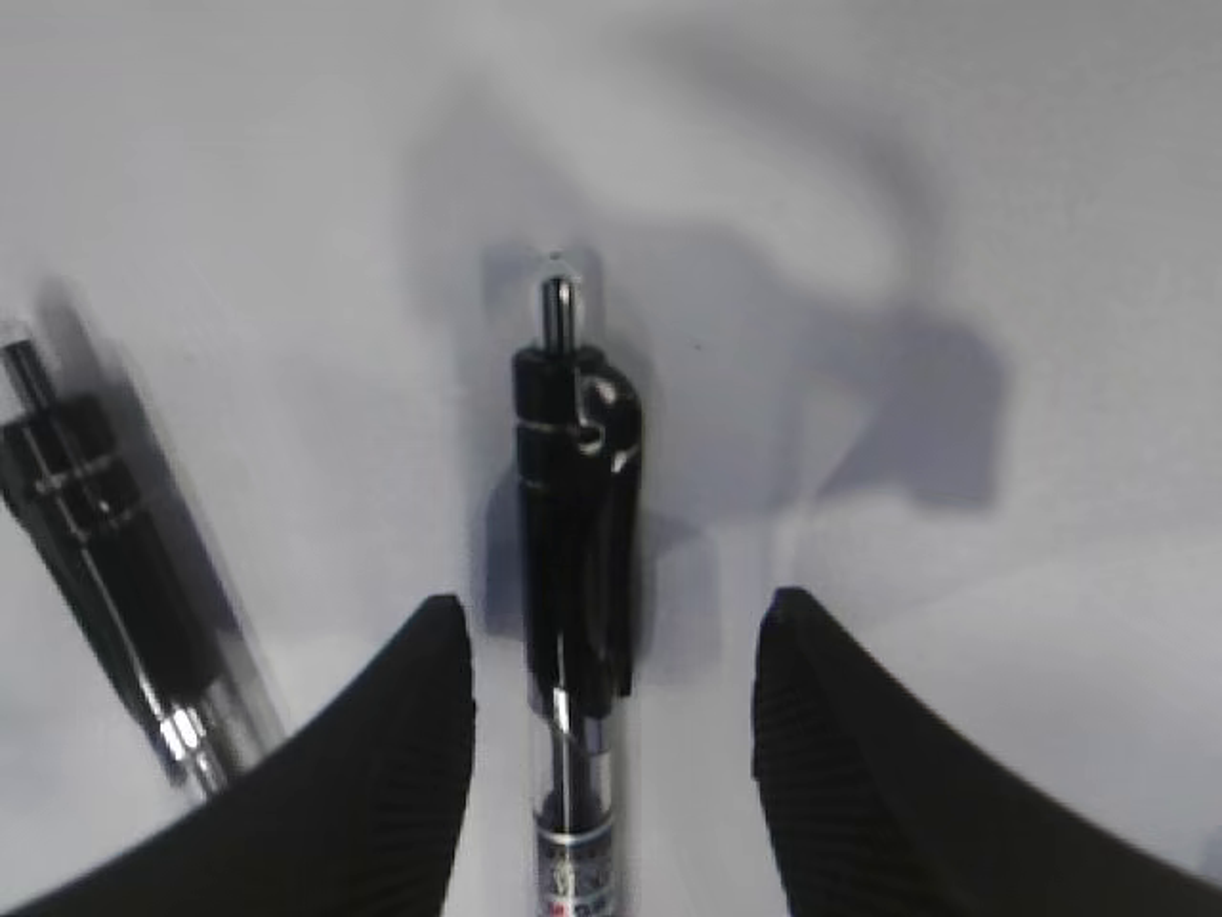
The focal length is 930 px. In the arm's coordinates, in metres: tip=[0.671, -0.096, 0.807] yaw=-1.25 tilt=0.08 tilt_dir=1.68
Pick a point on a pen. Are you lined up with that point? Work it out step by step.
Pen: pixel (575, 402)
Spot straight below the gripper: (605, 617)
Error right in the image ≈ -0.003 m
Error up in the image ≈ 0.028 m
Image right, in the arm's axes = (cos(yaw), sin(yaw)) = (cos(-1.25), sin(-1.25)) = (0.315, -0.949)
Image up, in the arm's axes = (-sin(yaw), cos(yaw)) = (0.949, 0.315)
Move = error right × image right + error up × image up = -0.003 × (0.315, -0.949) + 0.028 × (0.949, 0.315) = (0.026, 0.012) m
Goal = tip + move = (0.671, -0.096) + (0.026, 0.012) = (0.697, -0.084) m
Length of the move = √(0.026² + 0.012²) = 0.029 m
Lined up (within 0.02 m)? 0.029 ≥ 0.02, so no
